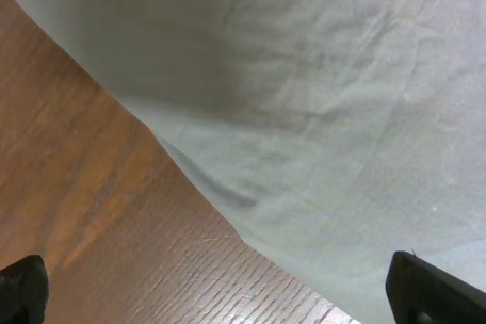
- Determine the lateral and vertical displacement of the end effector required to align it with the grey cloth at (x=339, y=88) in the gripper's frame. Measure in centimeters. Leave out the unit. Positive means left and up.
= (-6.6, 2.7)
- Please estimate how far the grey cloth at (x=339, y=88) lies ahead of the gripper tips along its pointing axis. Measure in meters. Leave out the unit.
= 0.112
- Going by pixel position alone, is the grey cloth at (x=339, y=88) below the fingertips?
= no
